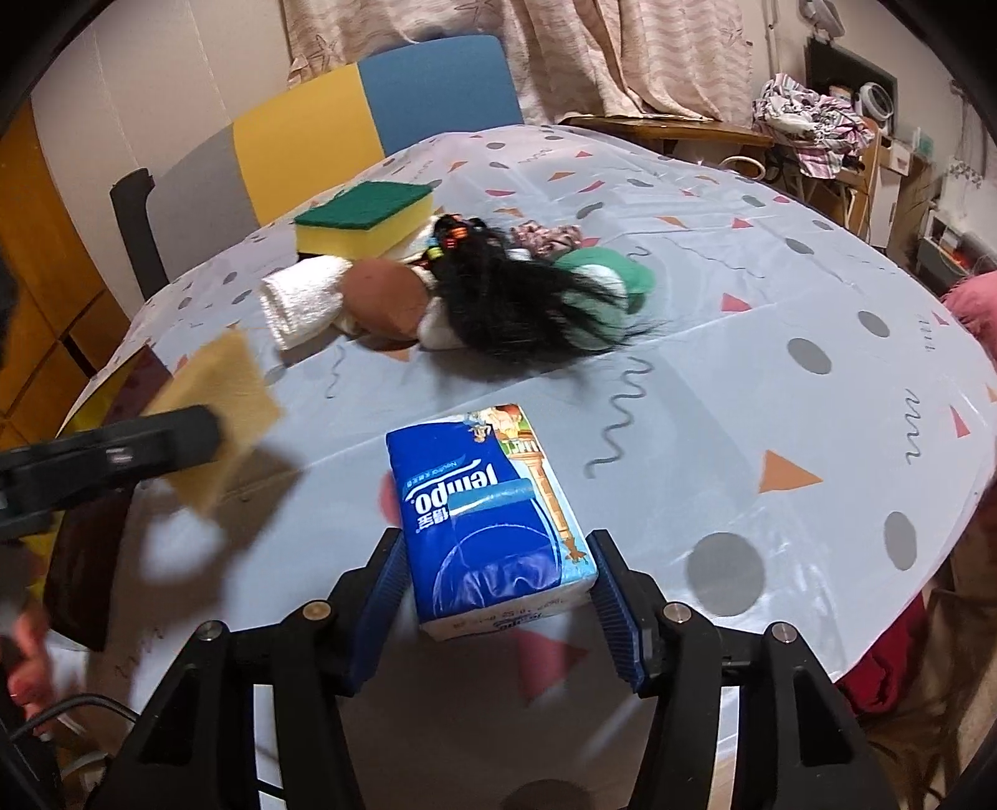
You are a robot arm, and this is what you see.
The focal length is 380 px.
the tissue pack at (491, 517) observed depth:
10.8 centimetres
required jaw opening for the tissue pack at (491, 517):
5.0 centimetres
